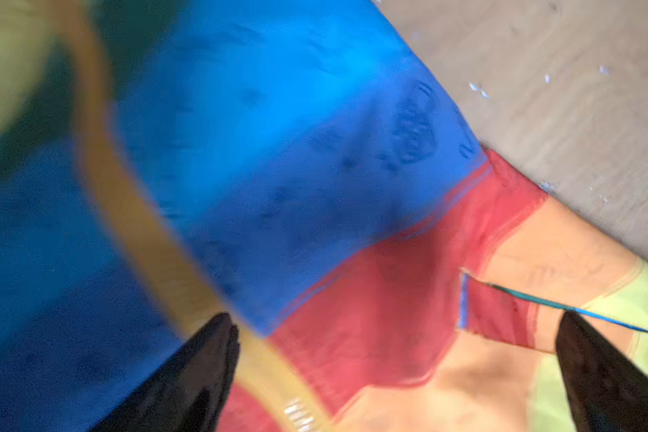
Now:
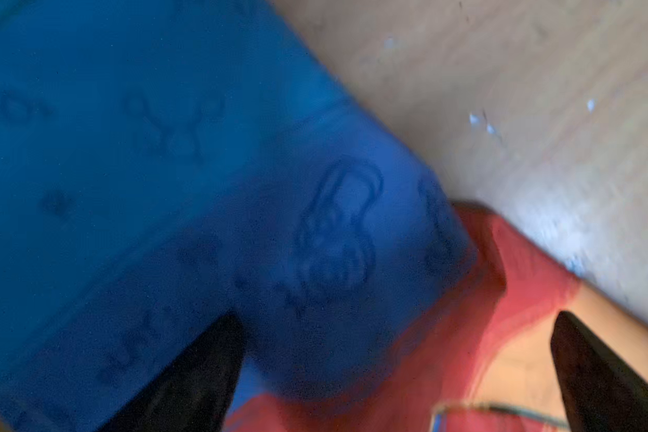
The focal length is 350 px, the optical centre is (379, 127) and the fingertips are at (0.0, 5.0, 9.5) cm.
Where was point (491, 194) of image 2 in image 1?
[489, 137]
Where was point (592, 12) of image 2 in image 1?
[544, 19]
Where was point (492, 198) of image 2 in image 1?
[489, 140]
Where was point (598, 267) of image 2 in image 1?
[559, 186]
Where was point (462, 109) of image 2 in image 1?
[465, 80]
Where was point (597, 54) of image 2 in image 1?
[549, 46]
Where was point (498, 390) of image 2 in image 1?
[497, 276]
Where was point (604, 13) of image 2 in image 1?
[552, 21]
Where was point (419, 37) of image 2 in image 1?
[436, 32]
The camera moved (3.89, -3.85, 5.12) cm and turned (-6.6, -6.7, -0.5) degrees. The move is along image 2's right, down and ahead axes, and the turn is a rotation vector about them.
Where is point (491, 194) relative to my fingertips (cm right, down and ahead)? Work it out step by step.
Match in image 1: (489, 137)
Lens distortion: small
Corrected for the turn = (489, 137) rotated by (6.6, 6.7, 0.5) degrees = (536, 97)
Disparity in y = 97 - 194 = -97 px
Pixels from centre = 97 - 127 = -30 px
Depth = (focal length * move down - pixels from centre * move ahead) / disparity = (350 * (-3.85) - (-30) * 5.12) / (-97) = (-1347.5 - (-153.6)) / (-97) = -1193.9 / (-97) = 12.3 cm
Right of the camera: about 4.0 cm
Down from the camera: about 2.2 cm
Offset = (right, down, depth) - fingertips = (4.0, 2.2, 12.3) - (0.0, 5.0, 9.5) = (4.0, -2.8, 2.8) cm
Is that point where the fingertips would close? no
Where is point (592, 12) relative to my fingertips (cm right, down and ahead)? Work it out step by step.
Match in image 1: (544, 19)
Lens distortion: small, but non-square pixels can throw off triangulation
Estimated depth: about 12.6 cm
Right of the camera: about 7.7 cm
Down from the camera: about -3.9 cm
Offset = (right, down, depth) - fingertips = (7.7, -3.9, 12.6) - (0.0, 5.0, 9.5) = (7.7, -8.9, 3.1) cm
Is that point where the fingertips would close? no
